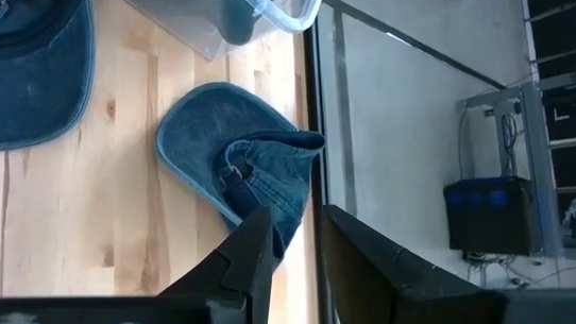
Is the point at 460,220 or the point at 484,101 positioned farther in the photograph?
the point at 484,101

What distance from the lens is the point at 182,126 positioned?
378 mm

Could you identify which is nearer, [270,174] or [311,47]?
[270,174]

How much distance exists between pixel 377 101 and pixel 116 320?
2.213 m

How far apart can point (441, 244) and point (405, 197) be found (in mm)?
520

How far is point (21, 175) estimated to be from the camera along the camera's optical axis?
11.07 inches

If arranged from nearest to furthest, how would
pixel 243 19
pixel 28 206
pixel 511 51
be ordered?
pixel 28 206 → pixel 243 19 → pixel 511 51

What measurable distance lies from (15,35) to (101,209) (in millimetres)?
168

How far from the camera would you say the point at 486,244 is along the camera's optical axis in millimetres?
2319

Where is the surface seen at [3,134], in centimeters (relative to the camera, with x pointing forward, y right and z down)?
(27.0, -23.3, -2.3)

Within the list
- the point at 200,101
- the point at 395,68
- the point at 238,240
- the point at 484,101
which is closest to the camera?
the point at 238,240

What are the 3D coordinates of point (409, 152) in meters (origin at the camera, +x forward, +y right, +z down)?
(2.303, 0.793, -0.063)

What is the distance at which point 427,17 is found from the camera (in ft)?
8.828

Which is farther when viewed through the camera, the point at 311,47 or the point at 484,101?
the point at 484,101

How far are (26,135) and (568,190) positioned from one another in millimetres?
3334

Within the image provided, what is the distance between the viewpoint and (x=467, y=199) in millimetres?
2403

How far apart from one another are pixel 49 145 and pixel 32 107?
3.5 centimetres

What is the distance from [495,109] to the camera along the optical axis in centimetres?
277.7

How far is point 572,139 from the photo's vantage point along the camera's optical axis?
236.4 centimetres

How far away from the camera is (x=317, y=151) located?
0.437 metres

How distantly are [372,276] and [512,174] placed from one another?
2997mm

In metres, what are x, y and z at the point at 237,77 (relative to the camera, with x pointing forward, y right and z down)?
(0.445, -0.066, -0.110)

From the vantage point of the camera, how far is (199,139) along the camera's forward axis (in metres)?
0.388
